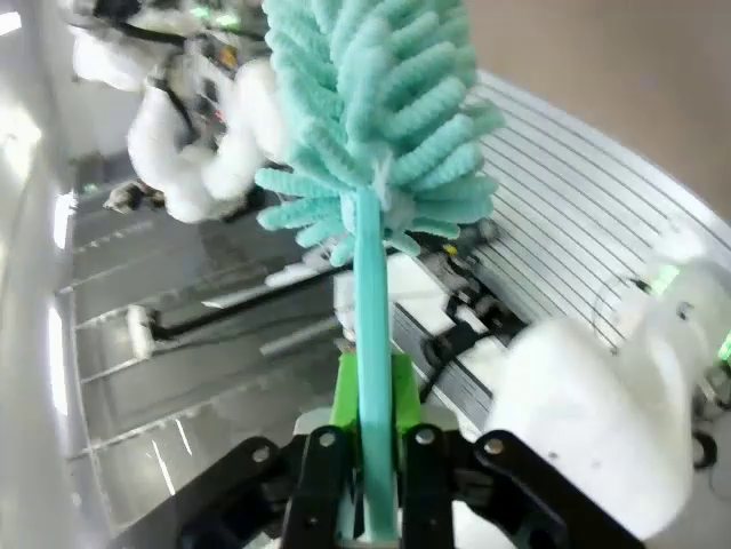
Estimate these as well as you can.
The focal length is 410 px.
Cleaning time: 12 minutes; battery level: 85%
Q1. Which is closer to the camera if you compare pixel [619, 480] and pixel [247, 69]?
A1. pixel [619, 480]

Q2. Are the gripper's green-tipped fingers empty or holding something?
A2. Holding something

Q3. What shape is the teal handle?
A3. Long, thin and straight

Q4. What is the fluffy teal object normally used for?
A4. It is normally used for wiping dust off surfaces.

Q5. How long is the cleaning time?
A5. 12 minutes

